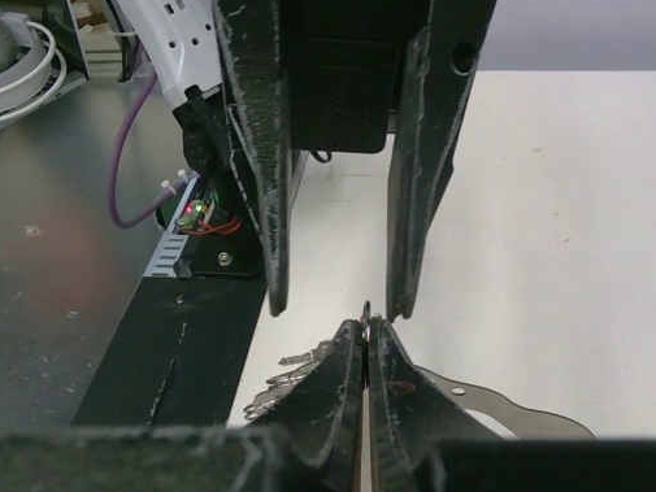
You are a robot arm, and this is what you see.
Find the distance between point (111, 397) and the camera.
46.6 centimetres
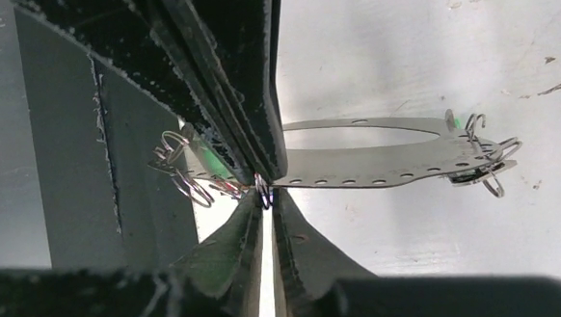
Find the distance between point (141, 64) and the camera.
8.0 centimetres
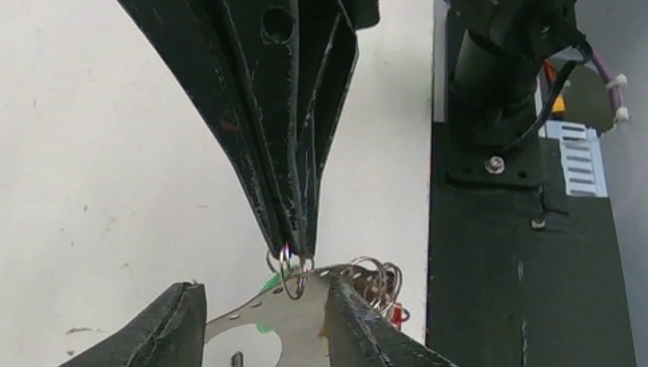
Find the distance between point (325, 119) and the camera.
19.9 centimetres
